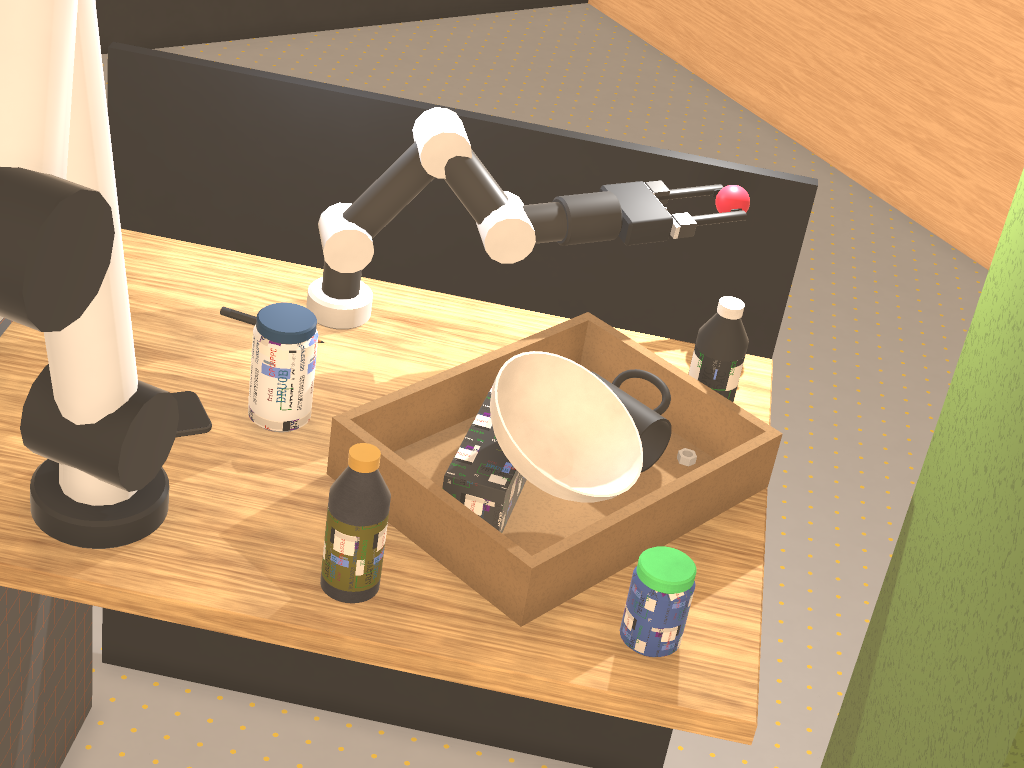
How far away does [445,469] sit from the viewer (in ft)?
6.115

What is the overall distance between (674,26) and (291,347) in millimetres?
3690

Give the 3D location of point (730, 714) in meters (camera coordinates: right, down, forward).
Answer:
(0.207, 0.313, 1.609)

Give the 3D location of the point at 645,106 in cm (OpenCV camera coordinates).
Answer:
(39.1, -81.4, 497.7)

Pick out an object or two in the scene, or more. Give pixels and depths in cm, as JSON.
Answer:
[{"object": "nut", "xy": [686, 457], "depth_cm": 193.0}]

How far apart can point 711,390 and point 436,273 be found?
20.16 inches

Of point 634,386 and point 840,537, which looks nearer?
point 634,386

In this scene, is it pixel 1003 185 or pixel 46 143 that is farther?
pixel 1003 185

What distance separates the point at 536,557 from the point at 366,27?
3781 millimetres

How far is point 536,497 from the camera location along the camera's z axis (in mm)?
1845

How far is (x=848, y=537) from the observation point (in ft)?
11.010

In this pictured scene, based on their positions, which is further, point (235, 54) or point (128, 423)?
point (235, 54)

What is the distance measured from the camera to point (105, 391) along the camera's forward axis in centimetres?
159.6

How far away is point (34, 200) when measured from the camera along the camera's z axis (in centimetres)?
113.4

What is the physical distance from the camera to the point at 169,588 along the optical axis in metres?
1.645

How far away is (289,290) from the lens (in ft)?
7.011

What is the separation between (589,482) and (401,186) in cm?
44.4

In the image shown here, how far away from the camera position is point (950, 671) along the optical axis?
1.846 metres
